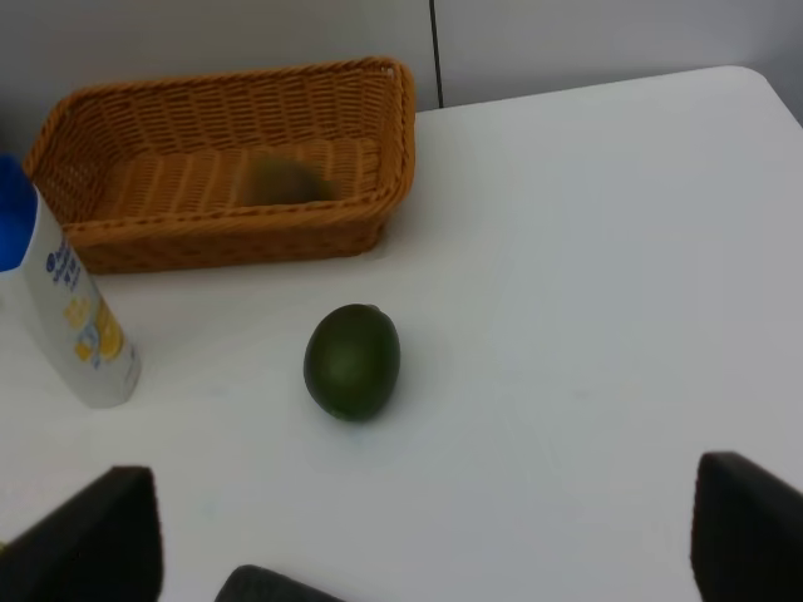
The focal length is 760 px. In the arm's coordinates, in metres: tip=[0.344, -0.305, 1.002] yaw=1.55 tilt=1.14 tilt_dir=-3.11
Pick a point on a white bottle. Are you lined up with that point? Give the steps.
White bottle: pixel (48, 287)
Spot straight below the gripper: below the image
Gap right in the image ~ -0.196 m
Gap up in the image ~ 0.219 m
Image right, in the arm's axes = (cos(yaw), sin(yaw)) = (cos(1.55), sin(1.55)) = (0.021, 1.000)
Image up, in the arm's axes = (-sin(yaw), cos(yaw)) = (-1.000, 0.021)
Move = gap right * image right + gap up * image up = -0.196 * (0.021, 1.000) + 0.219 * (-1.000, 0.021) = (-0.223, -0.191) m
New position = tip + move = (0.344, -0.305) + (-0.223, -0.191) = (0.121, -0.496) m
Length of the move = sqrt((-0.223)**2 + (-0.191)**2) = 0.294 m
Lined up (within 0.02 m)? 0.294 >= 0.02, so no
